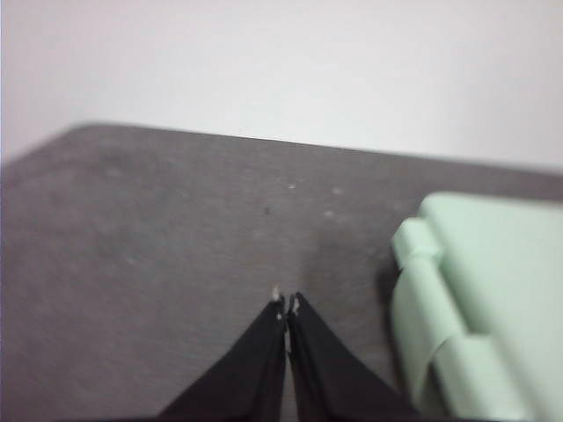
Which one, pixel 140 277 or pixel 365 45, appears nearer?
pixel 140 277

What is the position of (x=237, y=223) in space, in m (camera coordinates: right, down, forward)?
(-0.055, 0.014, 0.440)

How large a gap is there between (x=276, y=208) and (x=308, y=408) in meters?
0.392

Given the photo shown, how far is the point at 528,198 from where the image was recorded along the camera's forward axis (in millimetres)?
598

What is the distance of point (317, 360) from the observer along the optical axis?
3.25 inches

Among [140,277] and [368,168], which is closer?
[140,277]

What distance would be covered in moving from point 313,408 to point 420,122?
68.4cm

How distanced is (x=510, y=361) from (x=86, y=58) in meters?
0.689

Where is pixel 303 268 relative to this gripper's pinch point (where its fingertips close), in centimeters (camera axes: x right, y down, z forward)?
(1.3, 2.5, 26.0)

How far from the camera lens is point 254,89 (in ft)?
2.173

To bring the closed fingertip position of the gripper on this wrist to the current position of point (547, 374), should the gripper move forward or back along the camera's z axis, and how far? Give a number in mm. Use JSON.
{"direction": "forward", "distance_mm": 59}

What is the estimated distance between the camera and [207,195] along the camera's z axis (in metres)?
0.491

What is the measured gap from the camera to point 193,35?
2.045ft

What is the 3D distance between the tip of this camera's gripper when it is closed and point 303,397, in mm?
28

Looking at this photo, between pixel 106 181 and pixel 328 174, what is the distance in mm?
303

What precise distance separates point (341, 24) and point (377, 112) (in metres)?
0.154

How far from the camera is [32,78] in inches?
25.51

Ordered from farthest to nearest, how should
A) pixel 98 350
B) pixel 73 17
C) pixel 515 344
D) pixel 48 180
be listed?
pixel 73 17
pixel 48 180
pixel 98 350
pixel 515 344

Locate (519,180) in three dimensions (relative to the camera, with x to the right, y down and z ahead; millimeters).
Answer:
(380, -51, 660)

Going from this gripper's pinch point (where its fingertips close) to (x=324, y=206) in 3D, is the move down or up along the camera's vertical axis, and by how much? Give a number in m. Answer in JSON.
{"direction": "up", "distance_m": 0.036}

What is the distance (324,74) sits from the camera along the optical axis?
0.655 meters

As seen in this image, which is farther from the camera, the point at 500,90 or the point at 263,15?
the point at 500,90

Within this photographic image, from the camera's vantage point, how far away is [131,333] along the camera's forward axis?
11.52 inches

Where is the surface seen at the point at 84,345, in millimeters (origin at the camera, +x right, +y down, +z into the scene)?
(-142, 93, 280)

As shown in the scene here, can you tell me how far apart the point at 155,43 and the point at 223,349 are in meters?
0.521

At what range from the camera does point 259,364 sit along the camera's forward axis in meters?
0.082

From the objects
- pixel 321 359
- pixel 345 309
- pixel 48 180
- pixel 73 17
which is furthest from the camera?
pixel 73 17
